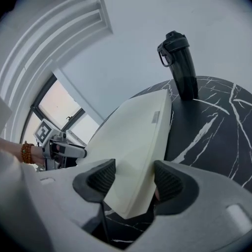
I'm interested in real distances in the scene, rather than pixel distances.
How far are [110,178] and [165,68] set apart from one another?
3.207 feet

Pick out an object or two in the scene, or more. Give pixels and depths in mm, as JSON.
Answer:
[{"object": "dark bottle", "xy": [180, 61], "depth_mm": 131}, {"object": "board", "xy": [136, 137], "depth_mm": 126}]

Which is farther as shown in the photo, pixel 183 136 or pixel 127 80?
pixel 127 80

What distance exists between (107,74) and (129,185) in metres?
1.246

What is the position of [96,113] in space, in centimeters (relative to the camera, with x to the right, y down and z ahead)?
(-49.0, -19.6, 118.3)

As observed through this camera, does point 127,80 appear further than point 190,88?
Yes

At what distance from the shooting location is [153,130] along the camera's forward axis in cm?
11.6

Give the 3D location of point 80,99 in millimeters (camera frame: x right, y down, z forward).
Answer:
(-702, -405, 1025)

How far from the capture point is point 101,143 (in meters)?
0.167

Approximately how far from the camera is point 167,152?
144 mm

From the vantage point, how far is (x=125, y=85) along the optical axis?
3.514 feet

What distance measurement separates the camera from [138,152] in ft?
0.358

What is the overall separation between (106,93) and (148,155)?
1.168 meters

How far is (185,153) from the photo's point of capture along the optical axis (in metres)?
0.119

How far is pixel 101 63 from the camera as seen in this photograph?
87.4 cm

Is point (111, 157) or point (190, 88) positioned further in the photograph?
point (190, 88)

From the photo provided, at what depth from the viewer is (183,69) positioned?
144mm

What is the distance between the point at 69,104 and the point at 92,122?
0.593m
